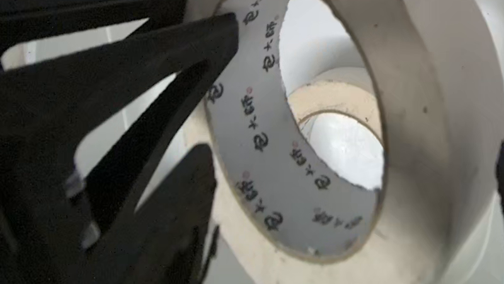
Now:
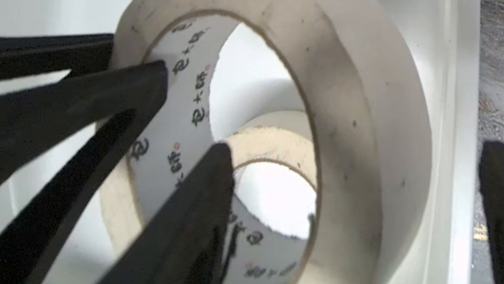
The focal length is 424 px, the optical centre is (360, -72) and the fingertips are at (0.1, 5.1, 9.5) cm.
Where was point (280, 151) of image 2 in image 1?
[349, 105]
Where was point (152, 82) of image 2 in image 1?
[223, 37]
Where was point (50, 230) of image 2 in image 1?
[137, 167]
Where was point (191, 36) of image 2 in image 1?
out of view
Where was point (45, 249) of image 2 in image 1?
[132, 186]
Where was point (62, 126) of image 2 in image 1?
[140, 82]
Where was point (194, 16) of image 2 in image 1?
out of view
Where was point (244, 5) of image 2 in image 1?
out of view
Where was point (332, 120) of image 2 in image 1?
[394, 96]
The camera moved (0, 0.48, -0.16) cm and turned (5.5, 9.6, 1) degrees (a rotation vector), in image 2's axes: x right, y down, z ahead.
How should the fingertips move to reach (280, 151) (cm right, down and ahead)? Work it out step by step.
In image 1: (349, 105)
Lens distortion: small
Without the rotation = (349, 105) rotated by (-5.5, -9.6, -1) degrees = (278, 160)
Disparity in y = 160 - 151 = 9 px, too small to triangulate
Depth ≈ 25.3 cm
Right of the camera ≈ -4.8 cm
Down from the camera ≈ 12.4 cm
Offset = (right, down, depth) - fingertips = (-4.8, 12.4, 25.3) - (0.1, 5.1, 9.5) = (-4.9, 7.3, 15.8) cm
If I closed now, would that point be between the fingertips? no
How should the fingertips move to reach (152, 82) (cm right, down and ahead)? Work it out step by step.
In image 1: (223, 37)
Lens distortion: small, but non-square pixels can throw off triangulation
Depth ≈ 14.2 cm
Right of the camera ≈ -7.0 cm
Down from the camera ≈ 4.8 cm
Offset = (right, down, depth) - fingertips = (-7.0, 4.8, 14.2) - (0.1, 5.1, 9.5) = (-7.1, -0.3, 4.7) cm
If I closed now, would that point be between the fingertips? no
